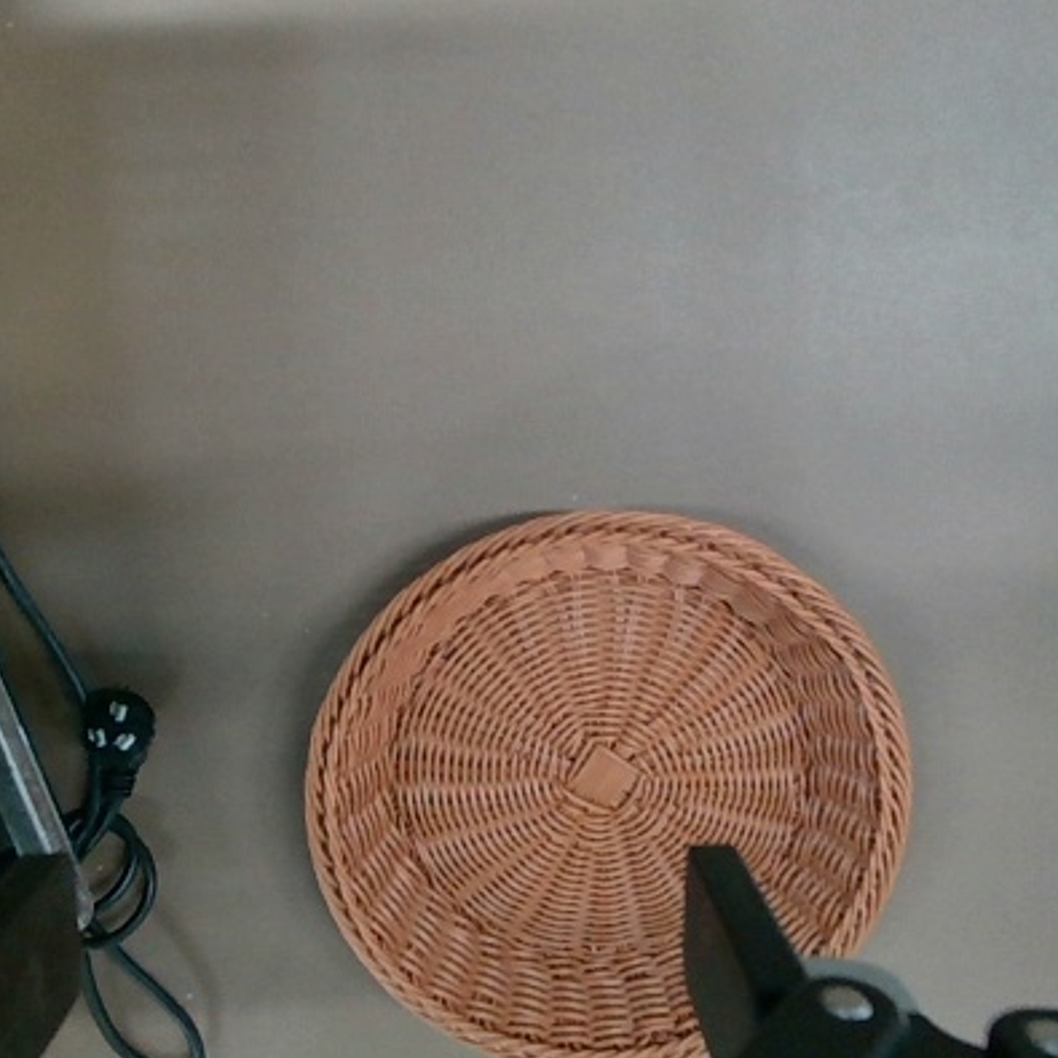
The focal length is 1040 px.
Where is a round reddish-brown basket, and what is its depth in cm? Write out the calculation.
Location: (601, 692)
Endpoints: (357, 953), (849, 619)
Size in the image = sqrt((849 - 357)^2 + (953 - 619)^2) = 595 px
True size ≈ 29.0 cm
Depth = focal length * true size / size in the image = 1040 * 29.0 / 595 = 50.7 cm
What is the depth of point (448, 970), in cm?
53.7
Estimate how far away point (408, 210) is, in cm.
50.5
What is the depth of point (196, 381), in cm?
51.7
